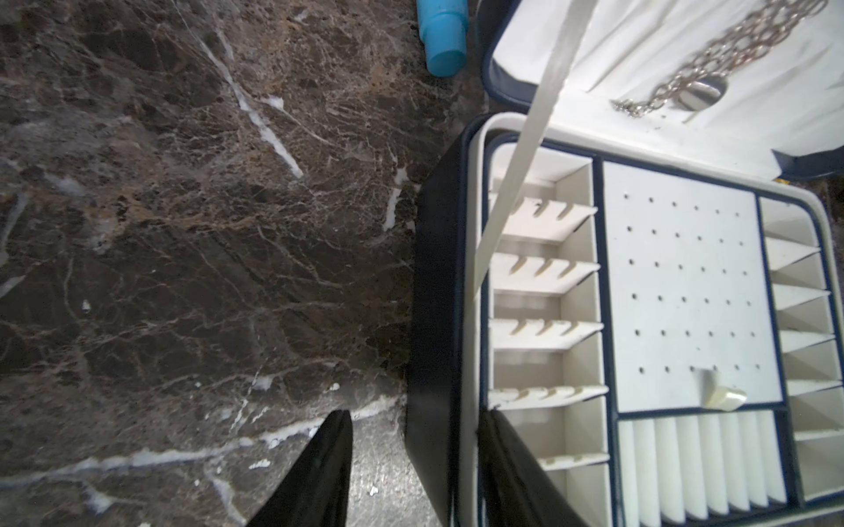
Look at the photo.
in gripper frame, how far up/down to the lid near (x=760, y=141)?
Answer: It's 6.6cm up in the gripper's frame.
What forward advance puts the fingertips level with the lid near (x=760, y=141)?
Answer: That'd be 11.6cm.
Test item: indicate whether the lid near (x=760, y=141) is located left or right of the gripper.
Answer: I'm going with right.
